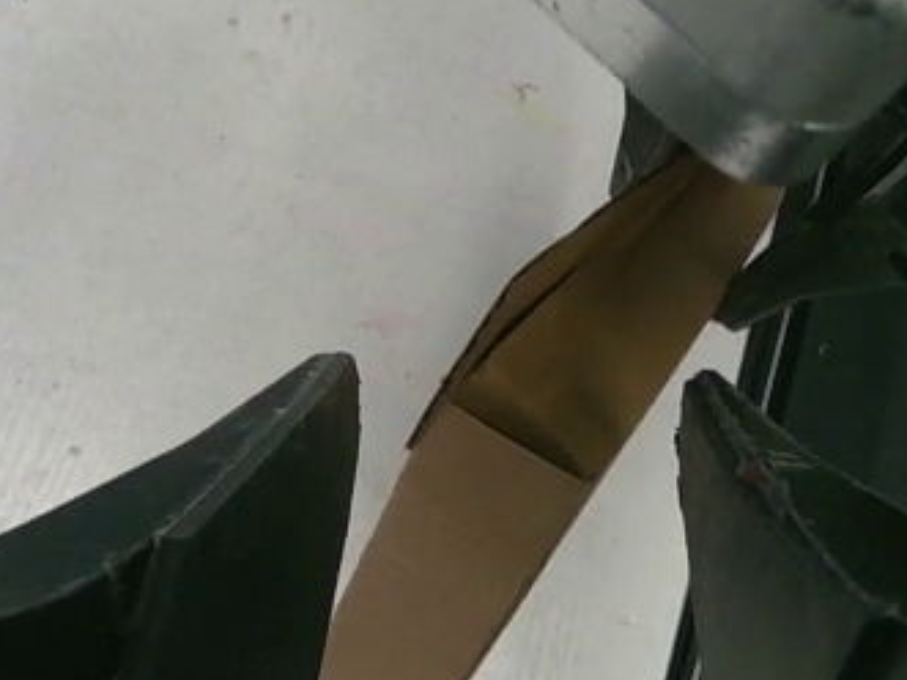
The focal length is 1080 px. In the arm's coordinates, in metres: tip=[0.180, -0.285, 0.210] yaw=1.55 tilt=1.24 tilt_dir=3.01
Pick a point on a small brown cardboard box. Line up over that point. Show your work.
Small brown cardboard box: pixel (590, 333)
Spot straight below the gripper: (476, 418)
Gap right in the image ~ 0.020 m
Gap up in the image ~ 0.016 m
Image right, in the arm's axes = (cos(yaw), sin(yaw)) = (cos(1.55), sin(1.55)) = (0.021, 1.000)
Image up, in the arm's axes = (-sin(yaw), cos(yaw)) = (-1.000, 0.021)
Move = gap right * image right + gap up * image up = 0.020 * (0.021, 1.000) + 0.016 * (-1.000, 0.021) = (-0.016, 0.020) m
Goal = tip + move = (0.180, -0.285) + (-0.016, 0.020) = (0.164, -0.265) m
Distance to move = sqrt((-0.016)**2 + 0.020**2) = 0.026 m
Lined up before moving (within 0.02 m)? 0.026 >= 0.02, so no
